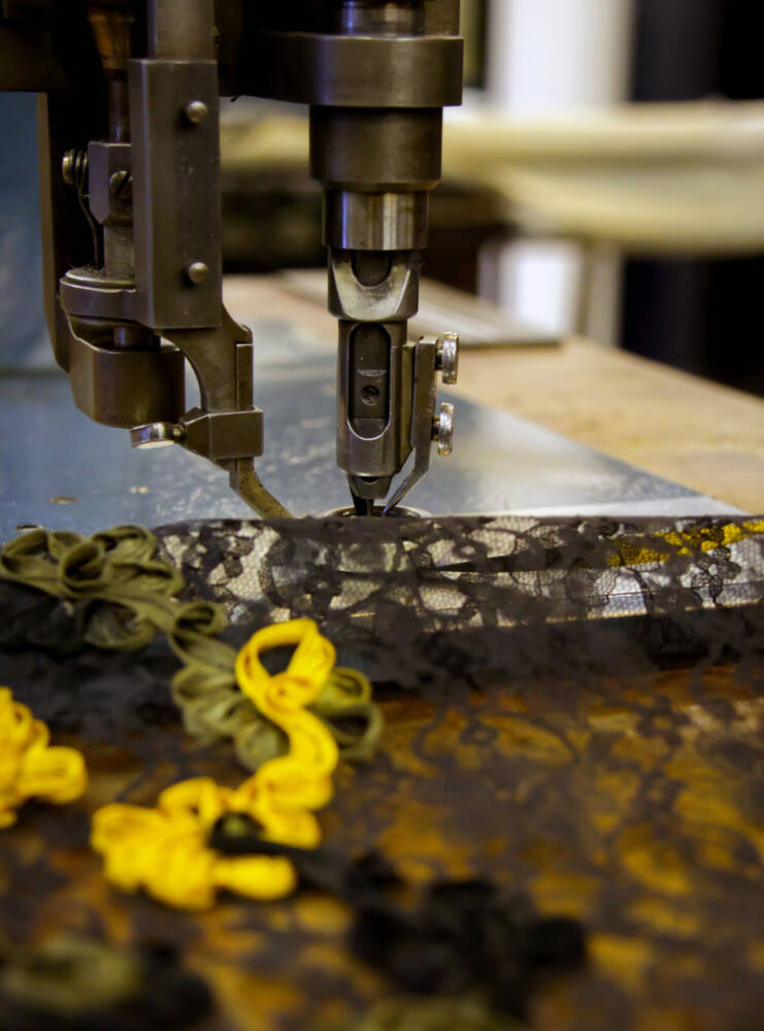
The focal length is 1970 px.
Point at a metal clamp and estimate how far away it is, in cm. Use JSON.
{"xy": [426, 407], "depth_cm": 43.9}
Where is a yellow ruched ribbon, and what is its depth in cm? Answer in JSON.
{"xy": [260, 797], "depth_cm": 34.6}
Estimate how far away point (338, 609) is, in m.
0.400
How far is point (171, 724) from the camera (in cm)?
37.4
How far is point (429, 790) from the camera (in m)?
0.355
